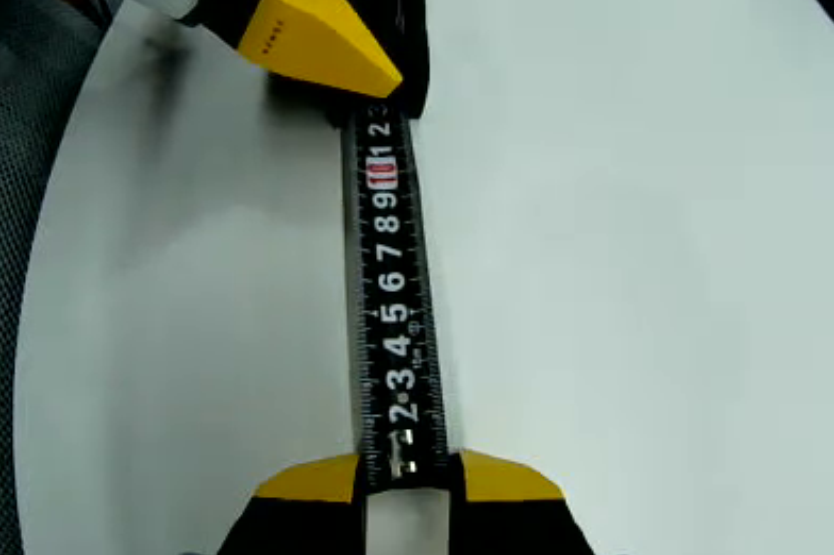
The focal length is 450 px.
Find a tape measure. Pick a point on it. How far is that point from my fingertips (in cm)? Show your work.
Where the fingertips would meet: pixel (420, 434), depth ≈ 12.5 cm
Tape measure: pixel (401, 413), depth ≈ 10.9 cm
Forward = object depth - fingertip depth = 10.9 - 12.5 = -1.6 cm
Right of the fingertips ≈ -0.6 cm
Down from the fingertips ≈ -1.4 cm
Total distance = √(forward² + right² + down²) = √((-1.6)² + (-0.6)² + (-1.4)²) = 2.2 cm
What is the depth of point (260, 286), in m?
0.149
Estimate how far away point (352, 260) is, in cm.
13.9
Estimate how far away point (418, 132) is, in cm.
17.1
